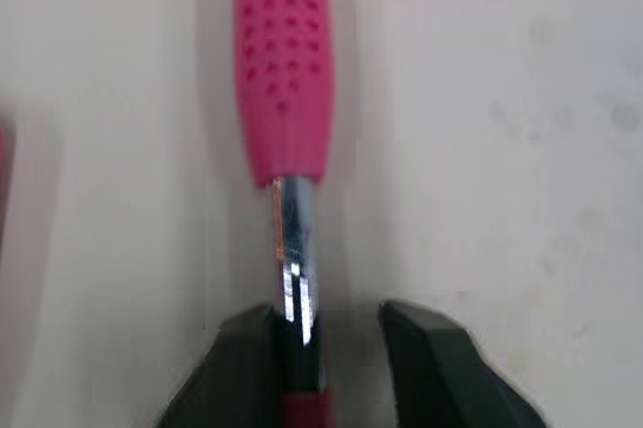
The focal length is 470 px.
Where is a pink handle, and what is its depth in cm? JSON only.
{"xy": [284, 48], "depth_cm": 9.5}
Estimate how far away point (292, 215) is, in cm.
9.4
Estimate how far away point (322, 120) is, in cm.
9.7
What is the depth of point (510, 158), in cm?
10.4
